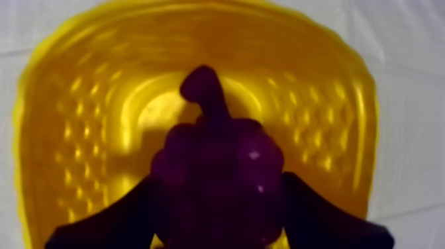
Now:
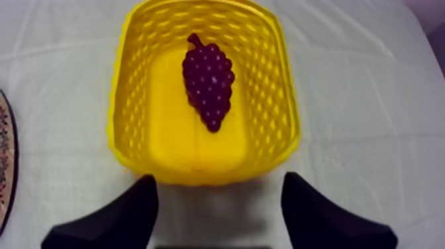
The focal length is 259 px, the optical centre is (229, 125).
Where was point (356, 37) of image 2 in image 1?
out of view
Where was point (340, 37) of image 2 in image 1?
[432, 51]
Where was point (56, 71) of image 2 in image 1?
out of view
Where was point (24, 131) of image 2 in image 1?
out of view
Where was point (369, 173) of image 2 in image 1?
out of view
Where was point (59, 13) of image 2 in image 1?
out of view
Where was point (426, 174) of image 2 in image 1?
out of view
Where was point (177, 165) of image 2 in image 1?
out of view
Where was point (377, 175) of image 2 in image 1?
out of view
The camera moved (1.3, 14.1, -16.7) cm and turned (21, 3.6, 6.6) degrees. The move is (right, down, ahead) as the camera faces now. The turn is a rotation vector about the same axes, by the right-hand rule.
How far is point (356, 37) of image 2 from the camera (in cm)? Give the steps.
Match in image 1: out of view, so can't triangulate
Estimated depth ≈ 44.2 cm
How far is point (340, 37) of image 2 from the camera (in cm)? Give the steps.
Match in image 1: (432, 51)
Lens distortion: too large to triangulate
Estimated depth ≈ 43.1 cm
